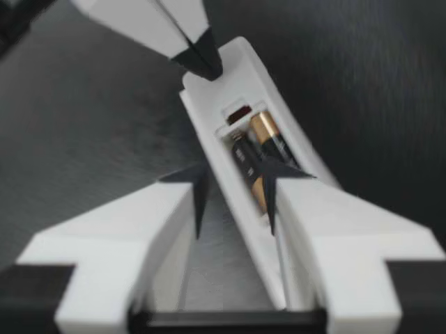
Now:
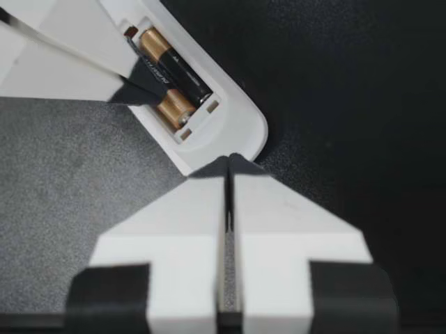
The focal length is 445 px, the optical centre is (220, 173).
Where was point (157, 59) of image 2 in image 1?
[261, 143]
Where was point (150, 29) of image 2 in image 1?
[263, 112]
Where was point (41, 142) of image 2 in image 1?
[123, 190]
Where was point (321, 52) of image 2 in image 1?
[431, 177]
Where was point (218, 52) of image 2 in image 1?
[322, 150]
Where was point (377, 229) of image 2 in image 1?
out of view
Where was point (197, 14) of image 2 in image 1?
[310, 110]
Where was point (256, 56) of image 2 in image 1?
[360, 163]
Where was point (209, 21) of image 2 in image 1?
[320, 119]
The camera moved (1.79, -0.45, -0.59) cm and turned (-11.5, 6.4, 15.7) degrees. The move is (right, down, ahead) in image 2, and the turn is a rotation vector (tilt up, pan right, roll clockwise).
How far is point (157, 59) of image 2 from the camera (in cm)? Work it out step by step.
In image 1: (261, 143)
Lens distortion: small
Corrected for the turn = (261, 143) rotated by (11.5, -6.4, -15.7) degrees = (190, 48)
Disparity in x = 190 - 157 = 33 px
Pixels from centre = 190 - 220 = -30 px
Depth = (focal length × move right - pixels from centre × move ahead) / disparity = (445 × 1.79 - (-30) × (-0.59)) / 33 = (796.55 - 17.7) / 33 = 778.85 / 33 = 23.6 cm
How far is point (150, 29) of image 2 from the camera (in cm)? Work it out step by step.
In image 1: (263, 112)
Lens distortion: small
Corrected for the turn = (263, 112) rotated by (11.5, -6.4, -15.7) degrees = (183, 15)
Disparity in x = 183 - 150 = 33 px
Pixels from centre = 183 - 220 = -37 px
Depth = (focal length × move right - pixels from centre × move ahead) / disparity = (445 × 1.79 - (-37) × (-0.59)) / 33 = (796.55 - 21.83) / 33 = 774.72 / 33 = 23.5 cm
